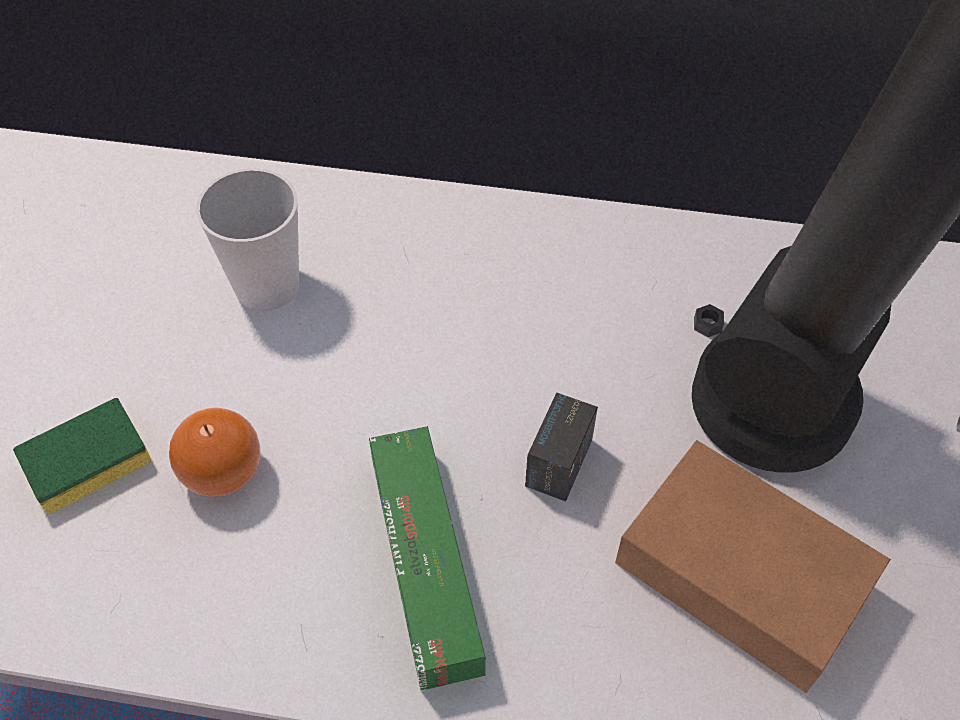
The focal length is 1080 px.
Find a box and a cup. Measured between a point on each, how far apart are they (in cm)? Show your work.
Box: at (427, 560), depth ≈ 83.3 cm
Cup: at (252, 215), depth ≈ 101.2 cm
Offset across the image ≈ 33.8 cm
Depth offset = 101.2 - 83.3 = 17.9 cm
Total distance = √(offset across the image² + depth offset²) = √(33.8² + 17.9²) = 38.2 cm
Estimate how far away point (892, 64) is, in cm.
119.4
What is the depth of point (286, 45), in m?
1.311
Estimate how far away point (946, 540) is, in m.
0.888
